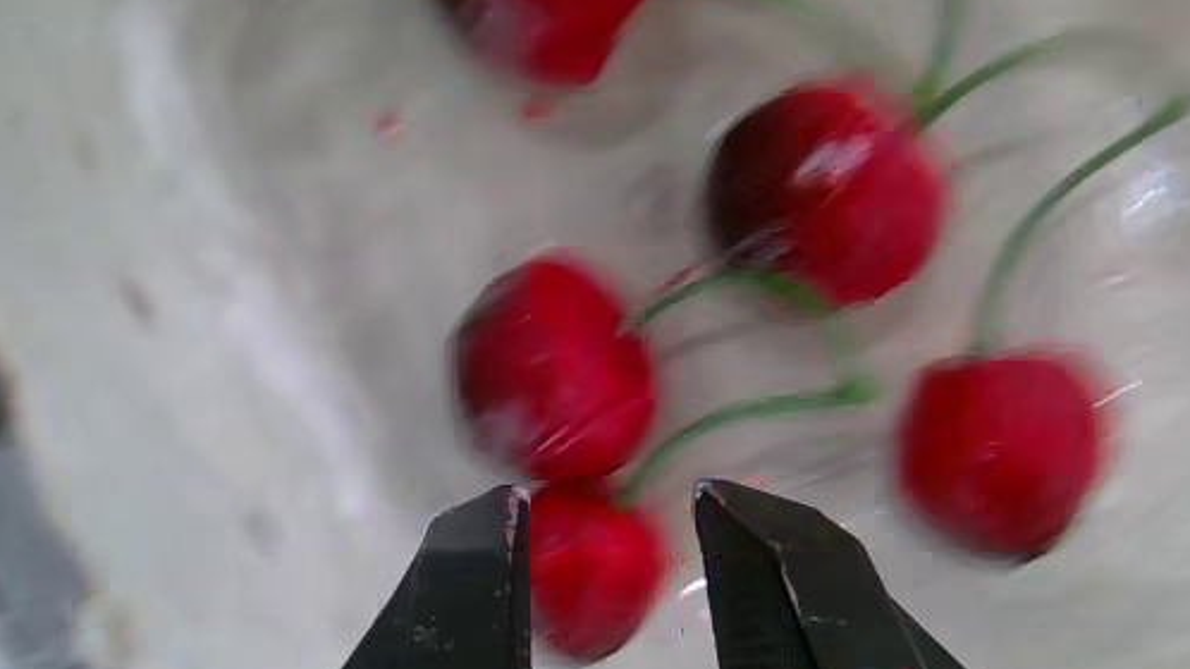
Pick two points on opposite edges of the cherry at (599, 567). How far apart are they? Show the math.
True size: about 2.5 cm
Opposite edges: (599, 490), (599, 658)
Size in the image = 658 - 490 = 168 px
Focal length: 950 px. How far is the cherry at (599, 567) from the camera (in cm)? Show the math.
Depth = focal length * true size / size in the image = 950 * 2.5 / 168 = 14.1 cm
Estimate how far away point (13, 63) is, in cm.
14.1
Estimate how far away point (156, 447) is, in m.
0.156
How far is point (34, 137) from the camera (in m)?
0.144
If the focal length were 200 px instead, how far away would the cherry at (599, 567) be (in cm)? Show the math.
Depth = focal length * true size / size in the image = 200 * 2.5 / 168 = 3.0 cm
